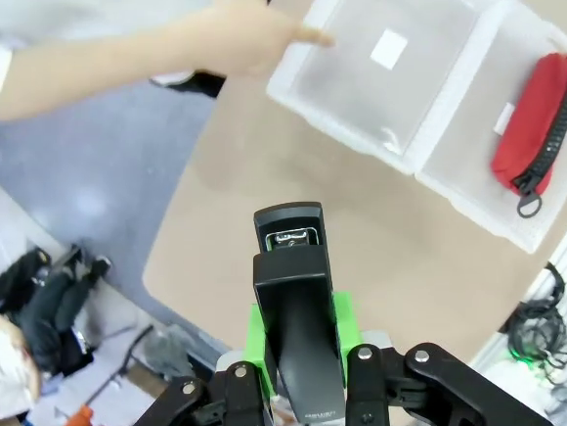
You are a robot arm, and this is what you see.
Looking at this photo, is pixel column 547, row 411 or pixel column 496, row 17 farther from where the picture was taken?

Pixel column 547, row 411.

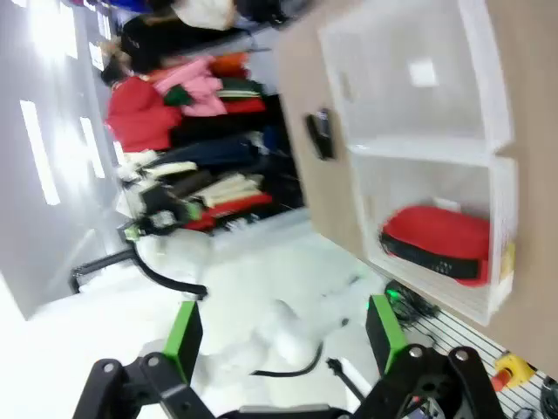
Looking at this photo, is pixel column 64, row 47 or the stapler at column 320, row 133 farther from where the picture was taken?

Pixel column 64, row 47.

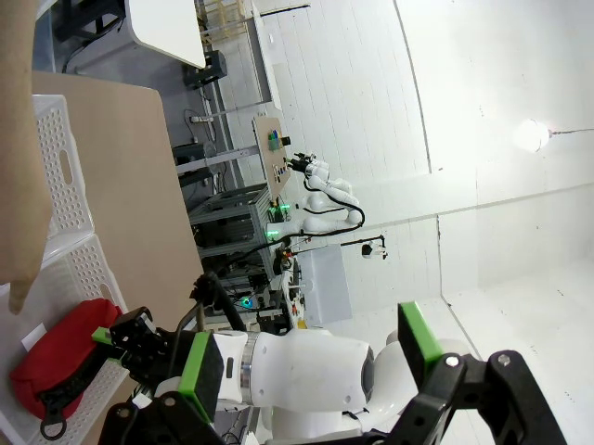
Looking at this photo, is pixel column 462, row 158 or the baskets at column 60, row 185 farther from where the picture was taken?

Pixel column 462, row 158.

